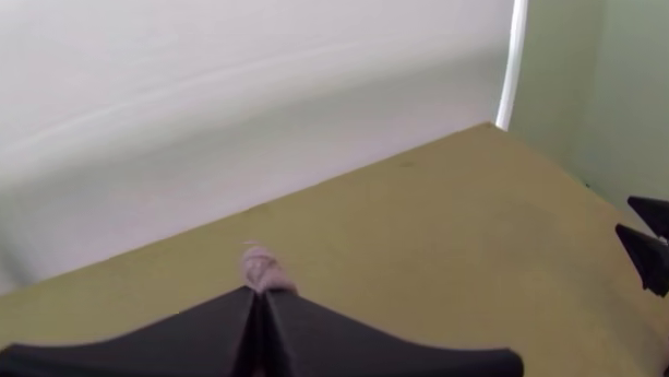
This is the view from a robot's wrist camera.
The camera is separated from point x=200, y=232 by 57.2 cm.
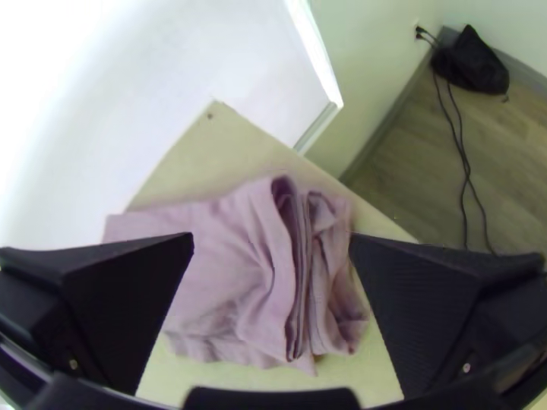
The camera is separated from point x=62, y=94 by 24.3 cm.
